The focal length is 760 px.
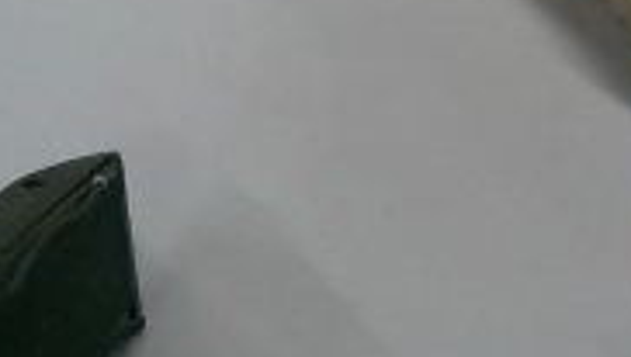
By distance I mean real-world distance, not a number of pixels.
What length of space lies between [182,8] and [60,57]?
0.020 meters

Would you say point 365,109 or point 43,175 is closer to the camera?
point 43,175

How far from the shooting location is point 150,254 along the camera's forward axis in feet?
0.353

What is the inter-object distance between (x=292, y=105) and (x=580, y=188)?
0.144 ft

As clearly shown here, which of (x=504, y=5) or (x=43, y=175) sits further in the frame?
(x=504, y=5)

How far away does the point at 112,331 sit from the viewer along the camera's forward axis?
0.289 feet

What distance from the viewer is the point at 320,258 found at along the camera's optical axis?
0.104m

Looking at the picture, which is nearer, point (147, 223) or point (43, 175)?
point (43, 175)

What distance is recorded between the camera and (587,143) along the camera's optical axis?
10.6 cm

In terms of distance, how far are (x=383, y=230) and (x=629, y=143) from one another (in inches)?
1.50

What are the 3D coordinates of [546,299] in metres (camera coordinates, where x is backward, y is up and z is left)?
(-0.097, -0.016, -0.031)

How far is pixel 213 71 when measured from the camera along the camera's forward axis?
119 mm

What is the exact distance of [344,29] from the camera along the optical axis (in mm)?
119

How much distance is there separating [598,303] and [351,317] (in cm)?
3.2

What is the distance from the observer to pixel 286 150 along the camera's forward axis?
111 millimetres

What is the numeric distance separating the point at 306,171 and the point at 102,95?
35 millimetres

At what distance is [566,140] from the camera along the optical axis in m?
0.106

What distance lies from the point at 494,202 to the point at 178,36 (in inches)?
2.21

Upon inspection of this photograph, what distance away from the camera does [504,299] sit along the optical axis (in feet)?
0.322

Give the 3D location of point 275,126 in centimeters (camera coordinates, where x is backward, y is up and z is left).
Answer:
(-11.3, 0.8, 0.5)

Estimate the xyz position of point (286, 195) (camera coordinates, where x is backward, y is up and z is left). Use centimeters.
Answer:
(-10.9, -0.2, 0.4)
